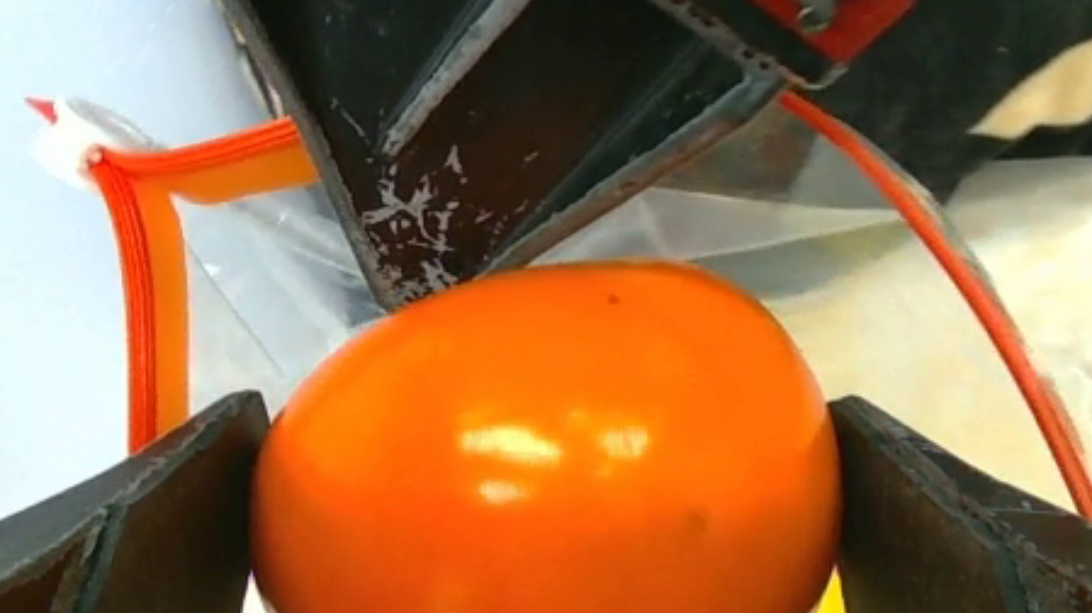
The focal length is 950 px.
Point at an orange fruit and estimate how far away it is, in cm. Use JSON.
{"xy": [548, 495], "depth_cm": 10.0}
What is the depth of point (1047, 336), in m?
0.394
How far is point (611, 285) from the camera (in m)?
0.120
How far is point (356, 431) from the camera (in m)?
0.108
